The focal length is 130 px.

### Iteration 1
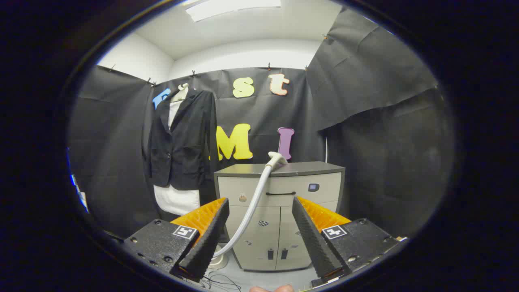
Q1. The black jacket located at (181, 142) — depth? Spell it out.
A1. Fifty-seven centimetres

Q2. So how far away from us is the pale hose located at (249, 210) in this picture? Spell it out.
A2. Thirty-seven centimetres

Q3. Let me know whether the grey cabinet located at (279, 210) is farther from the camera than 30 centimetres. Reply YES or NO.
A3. YES


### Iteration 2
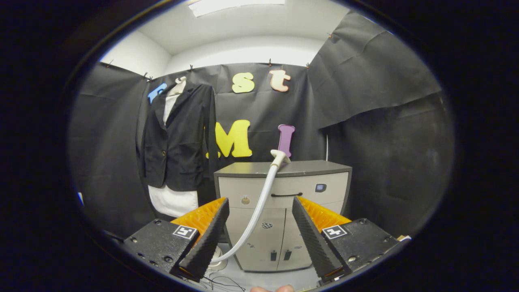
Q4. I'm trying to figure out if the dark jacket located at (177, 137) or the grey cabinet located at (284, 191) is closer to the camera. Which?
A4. The grey cabinet


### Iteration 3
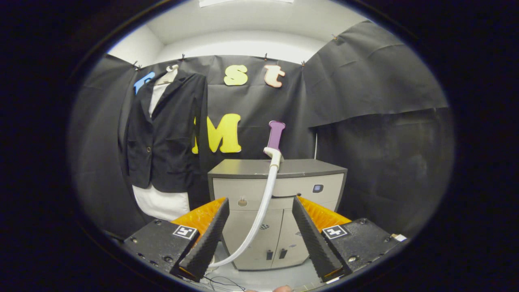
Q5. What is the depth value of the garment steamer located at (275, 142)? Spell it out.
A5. One hundred one centimetres

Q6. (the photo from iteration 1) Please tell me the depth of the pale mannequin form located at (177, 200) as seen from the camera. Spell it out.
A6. Fifty centimetres

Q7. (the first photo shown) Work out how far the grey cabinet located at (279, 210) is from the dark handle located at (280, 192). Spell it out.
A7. Nine centimetres

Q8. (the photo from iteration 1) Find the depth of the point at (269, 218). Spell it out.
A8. Forty-seven centimetres

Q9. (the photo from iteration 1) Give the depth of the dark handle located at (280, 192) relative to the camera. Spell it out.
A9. Forty-seven centimetres

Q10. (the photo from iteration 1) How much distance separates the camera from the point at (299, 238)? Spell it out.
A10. Forty-six centimetres

